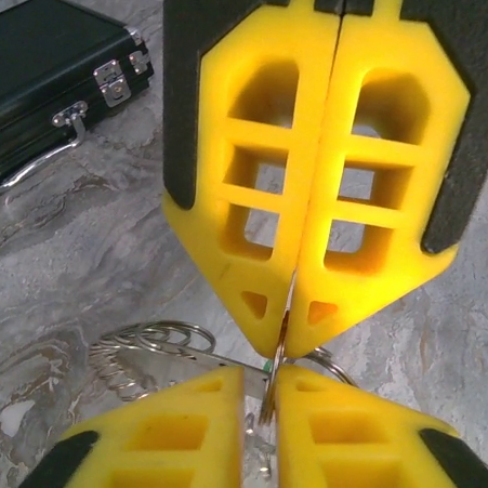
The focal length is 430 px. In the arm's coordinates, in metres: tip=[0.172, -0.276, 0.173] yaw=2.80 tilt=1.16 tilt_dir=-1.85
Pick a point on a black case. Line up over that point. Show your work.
Black case: pixel (2, 95)
Going straight down, the gripper lands at: (255, 388)
Error right in the picture: about -0.231 m
Error up in the picture: about 0.289 m
Picture right, in the arm's axes = (cos(yaw), sin(yaw)) = (cos(2.80), sin(2.80)) = (-0.942, 0.335)
Picture up, in the arm's axes = (-sin(yaw), cos(yaw)) = (-0.335, -0.942)
Move = error right * picture right + error up * picture up = -0.231 * (-0.942, 0.335) + 0.289 * (-0.335, -0.942) = (0.121, -0.350) m
New position = tip + move = (0.172, -0.276) + (0.121, -0.350) = (0.293, -0.626) m
Length of the move = sqrt(0.121^2 + (-0.350)^2) = 0.370 m
Lined up before the move (within 0.02 m)? 0.370 >= 0.02, so no
